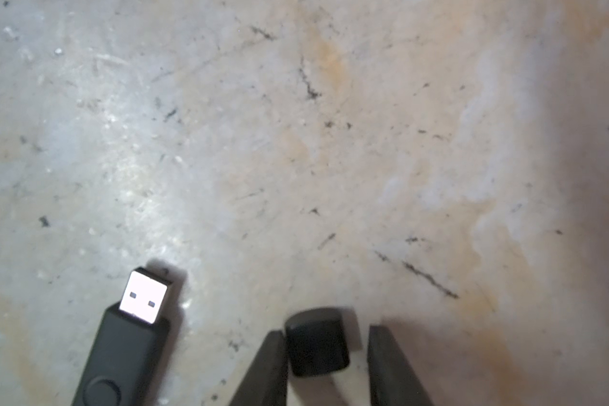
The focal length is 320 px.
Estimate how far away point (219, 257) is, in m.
0.100
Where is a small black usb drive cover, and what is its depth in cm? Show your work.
Pixel: (130, 342)
Edges: (84, 369), (146, 391)
Apparent size = √((146 − 84)² + (391 − 369)²) = 66 px
True size ≈ 1.9 cm
Distance from the camera = focal length × true size ÷ apparent size = 320 × 1.9 ÷ 66 = 9.2 cm
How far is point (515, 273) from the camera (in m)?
0.096
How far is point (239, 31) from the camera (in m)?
0.096
